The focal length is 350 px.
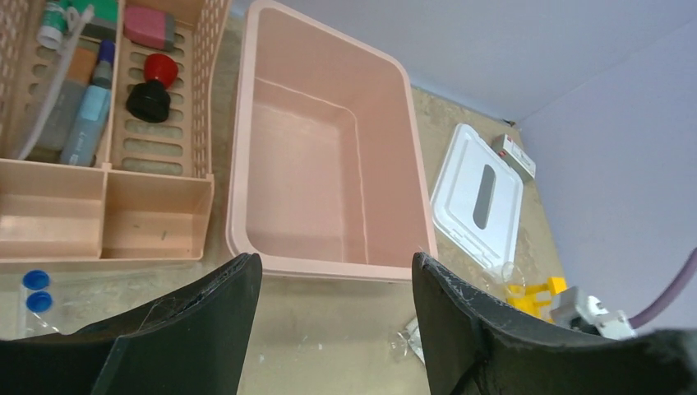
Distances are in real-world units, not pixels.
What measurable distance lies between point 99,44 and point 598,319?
546mm

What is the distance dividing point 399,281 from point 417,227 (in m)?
0.074

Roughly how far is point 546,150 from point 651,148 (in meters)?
0.214

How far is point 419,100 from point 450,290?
0.667m

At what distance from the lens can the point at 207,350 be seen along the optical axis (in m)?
0.094

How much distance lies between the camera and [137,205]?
1.130 ft

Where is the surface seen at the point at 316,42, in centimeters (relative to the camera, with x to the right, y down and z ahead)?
(-4.4, -18.2, 40.4)

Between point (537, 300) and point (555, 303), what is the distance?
42.3 centimetres

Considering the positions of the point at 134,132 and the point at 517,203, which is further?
the point at 517,203

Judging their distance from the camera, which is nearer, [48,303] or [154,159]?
[48,303]

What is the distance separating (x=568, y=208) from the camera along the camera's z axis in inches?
31.92

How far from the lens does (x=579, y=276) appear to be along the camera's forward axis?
2.531ft

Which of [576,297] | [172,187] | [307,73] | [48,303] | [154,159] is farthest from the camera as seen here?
[307,73]

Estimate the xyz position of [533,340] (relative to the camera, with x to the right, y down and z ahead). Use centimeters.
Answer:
(3.0, 2.3, 5.9)

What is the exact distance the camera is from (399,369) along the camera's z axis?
46.0 centimetres

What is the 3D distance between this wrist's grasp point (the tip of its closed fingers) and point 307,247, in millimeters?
306

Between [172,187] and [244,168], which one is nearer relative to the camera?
[244,168]

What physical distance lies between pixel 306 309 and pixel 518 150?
625mm

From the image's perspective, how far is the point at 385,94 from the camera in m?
0.483

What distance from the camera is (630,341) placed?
3.8 centimetres

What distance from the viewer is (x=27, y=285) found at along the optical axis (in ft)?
0.754

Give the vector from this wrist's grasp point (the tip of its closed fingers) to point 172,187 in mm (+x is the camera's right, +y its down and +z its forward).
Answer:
(-159, -37, 173)

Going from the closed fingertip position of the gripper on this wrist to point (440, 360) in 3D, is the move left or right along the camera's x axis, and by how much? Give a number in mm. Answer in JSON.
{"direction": "right", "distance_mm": 33}

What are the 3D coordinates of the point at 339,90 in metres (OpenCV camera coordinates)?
(-0.019, -0.151, 0.482)

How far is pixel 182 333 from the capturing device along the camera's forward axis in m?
0.080

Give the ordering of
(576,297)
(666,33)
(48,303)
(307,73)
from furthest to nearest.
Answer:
(666,33), (307,73), (576,297), (48,303)

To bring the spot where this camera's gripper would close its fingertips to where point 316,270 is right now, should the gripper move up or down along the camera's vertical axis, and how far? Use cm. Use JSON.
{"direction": "down", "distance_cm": 3.1}
